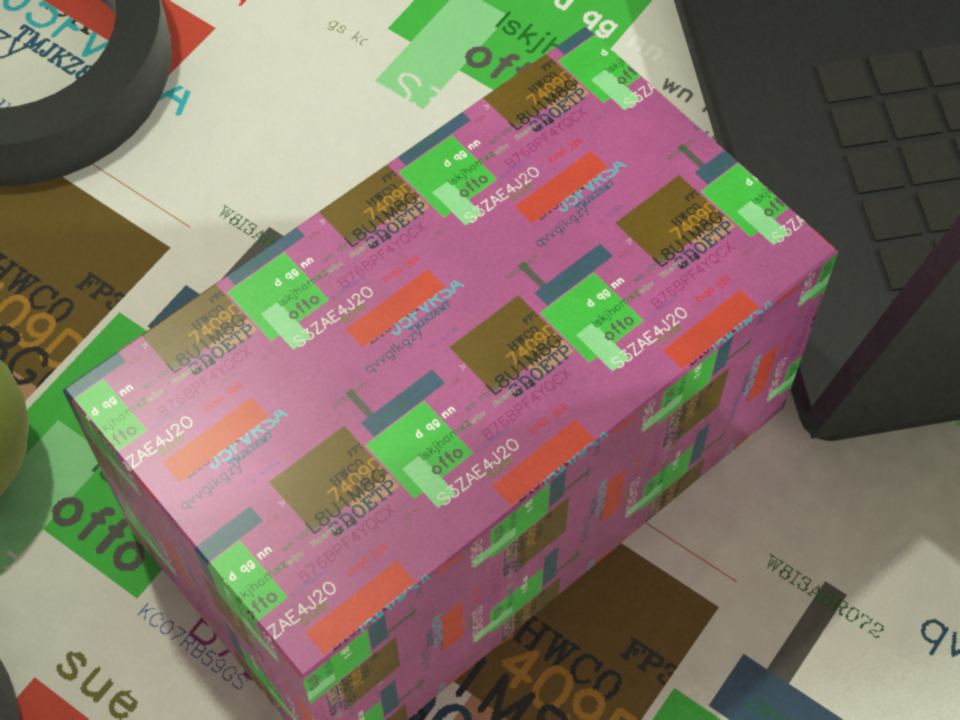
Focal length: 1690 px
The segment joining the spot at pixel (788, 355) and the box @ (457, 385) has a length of 11.4 centimetres.
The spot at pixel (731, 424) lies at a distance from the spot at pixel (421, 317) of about 11.5 centimetres.
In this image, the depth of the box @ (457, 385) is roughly 43.6 centimetres.
